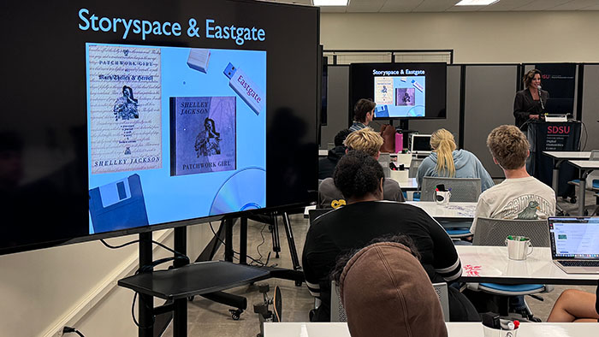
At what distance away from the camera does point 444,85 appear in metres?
9.00

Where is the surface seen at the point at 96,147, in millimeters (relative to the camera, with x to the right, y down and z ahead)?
(-522, -54, 1604)

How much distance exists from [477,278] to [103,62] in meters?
1.67

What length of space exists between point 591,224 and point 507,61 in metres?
11.7

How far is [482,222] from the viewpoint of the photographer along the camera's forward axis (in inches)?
123

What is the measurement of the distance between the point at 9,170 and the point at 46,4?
395mm

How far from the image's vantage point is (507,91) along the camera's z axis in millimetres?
9984

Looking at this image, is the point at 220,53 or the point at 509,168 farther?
the point at 509,168

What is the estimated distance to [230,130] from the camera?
1.90 meters

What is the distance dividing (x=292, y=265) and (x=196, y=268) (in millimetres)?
3463

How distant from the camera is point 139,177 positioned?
1.71 metres

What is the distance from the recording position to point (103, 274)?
8.85 ft

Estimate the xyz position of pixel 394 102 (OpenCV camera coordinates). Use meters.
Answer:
(1.34, -0.94, 8.88)

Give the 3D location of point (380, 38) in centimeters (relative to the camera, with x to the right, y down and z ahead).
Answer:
(177, -284, 1370)

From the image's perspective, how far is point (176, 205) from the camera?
181 centimetres

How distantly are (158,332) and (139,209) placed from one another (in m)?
2.19

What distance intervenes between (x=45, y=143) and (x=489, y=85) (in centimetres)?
926

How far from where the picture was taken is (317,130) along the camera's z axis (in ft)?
6.89

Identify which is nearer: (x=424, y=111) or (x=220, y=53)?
(x=220, y=53)

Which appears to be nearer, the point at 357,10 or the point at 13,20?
the point at 13,20

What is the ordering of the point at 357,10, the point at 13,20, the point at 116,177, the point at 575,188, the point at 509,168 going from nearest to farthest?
the point at 13,20
the point at 116,177
the point at 509,168
the point at 575,188
the point at 357,10

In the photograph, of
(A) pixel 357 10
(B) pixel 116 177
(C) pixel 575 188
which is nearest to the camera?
(B) pixel 116 177

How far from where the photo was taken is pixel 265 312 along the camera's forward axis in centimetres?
192
